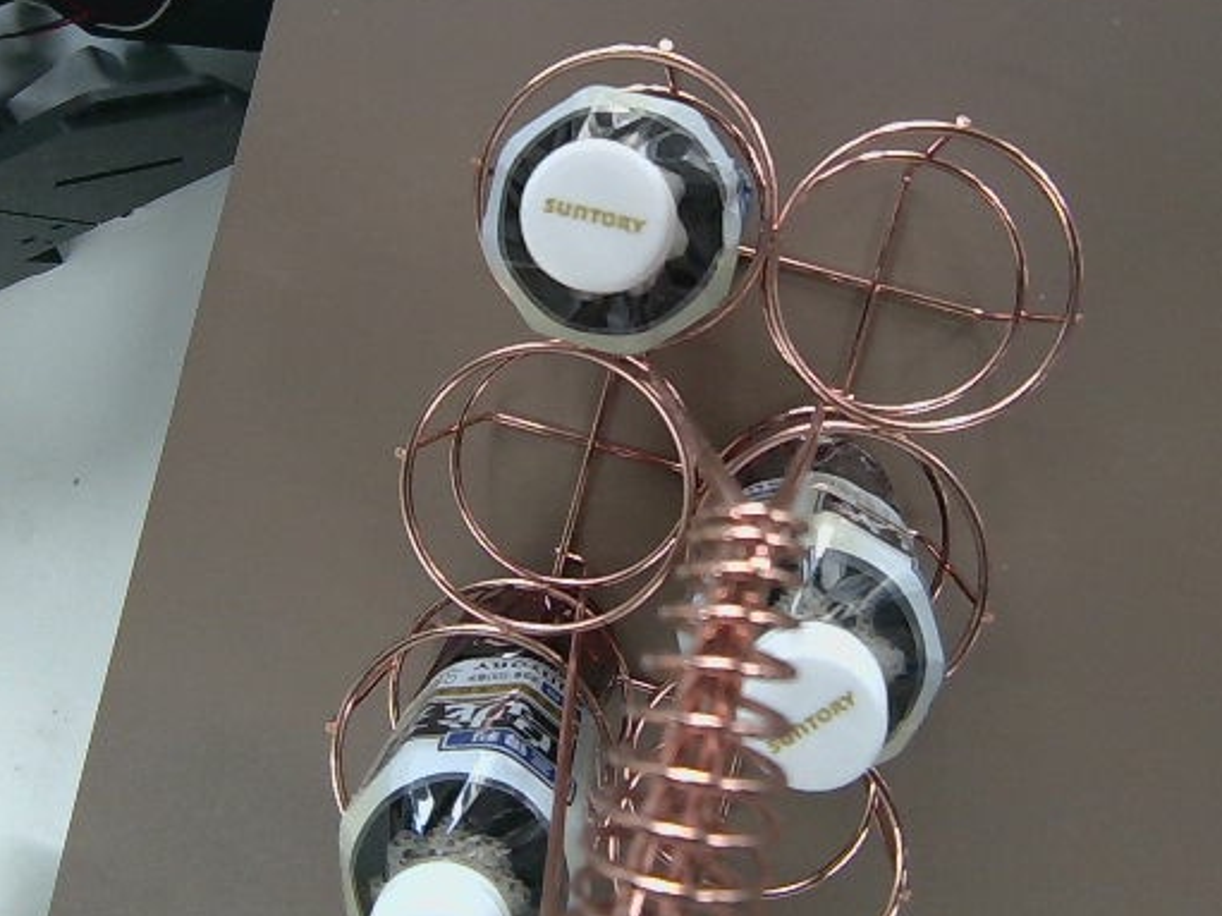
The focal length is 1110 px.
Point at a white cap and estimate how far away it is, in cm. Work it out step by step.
Position in the image: (603, 228)
Endpoints: (522, 234), (675, 198)
Size in the image = √((675 − 522)² + (234 − 198)²) = 157 px
True size ≈ 3.2 cm
Distance = focal length × true size / size in the image = 1110 × 3.2 / 157 = 22.6 cm
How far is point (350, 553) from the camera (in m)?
0.454
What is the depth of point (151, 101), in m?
0.429
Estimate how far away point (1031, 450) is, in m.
0.427
